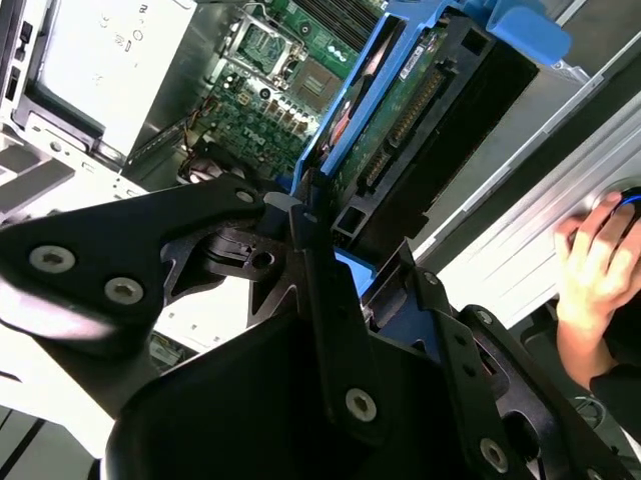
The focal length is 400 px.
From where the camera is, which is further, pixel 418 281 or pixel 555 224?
pixel 555 224

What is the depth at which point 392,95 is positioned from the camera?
0.424 ft

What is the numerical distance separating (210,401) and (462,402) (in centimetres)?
4.8

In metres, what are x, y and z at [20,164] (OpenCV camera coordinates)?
(-0.354, -0.088, 0.465)

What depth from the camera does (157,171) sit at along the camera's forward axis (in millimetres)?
364

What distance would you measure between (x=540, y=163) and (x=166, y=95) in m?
0.284

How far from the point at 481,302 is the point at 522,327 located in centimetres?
26.6

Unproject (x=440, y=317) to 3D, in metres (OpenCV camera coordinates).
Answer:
(0.032, 0.021, 0.103)

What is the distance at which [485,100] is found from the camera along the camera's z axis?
0.380ft

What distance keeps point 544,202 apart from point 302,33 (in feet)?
1.125

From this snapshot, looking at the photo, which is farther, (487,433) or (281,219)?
(281,219)

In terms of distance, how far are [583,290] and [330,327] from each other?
1.696ft

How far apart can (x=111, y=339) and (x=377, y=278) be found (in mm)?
94

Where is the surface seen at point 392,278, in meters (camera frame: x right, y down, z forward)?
(0.025, 0.014, 0.135)

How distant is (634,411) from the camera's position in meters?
0.609

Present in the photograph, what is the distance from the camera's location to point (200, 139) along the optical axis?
1.257 ft

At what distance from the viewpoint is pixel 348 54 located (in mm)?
392

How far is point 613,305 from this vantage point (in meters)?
0.483

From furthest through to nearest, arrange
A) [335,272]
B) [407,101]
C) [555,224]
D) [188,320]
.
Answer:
[188,320], [555,224], [407,101], [335,272]

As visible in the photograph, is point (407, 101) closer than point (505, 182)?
Yes

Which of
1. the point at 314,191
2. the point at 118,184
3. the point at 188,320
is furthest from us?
the point at 188,320

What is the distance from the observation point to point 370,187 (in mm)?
133

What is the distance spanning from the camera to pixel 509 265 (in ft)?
1.731
